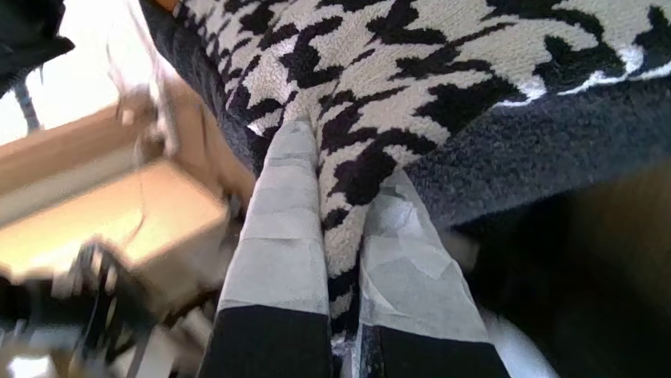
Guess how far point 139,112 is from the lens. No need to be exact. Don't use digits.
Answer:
One hundred seventy centimetres.
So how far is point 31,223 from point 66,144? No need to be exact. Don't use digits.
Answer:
Twenty-seven centimetres.
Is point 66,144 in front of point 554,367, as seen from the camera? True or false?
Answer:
False.
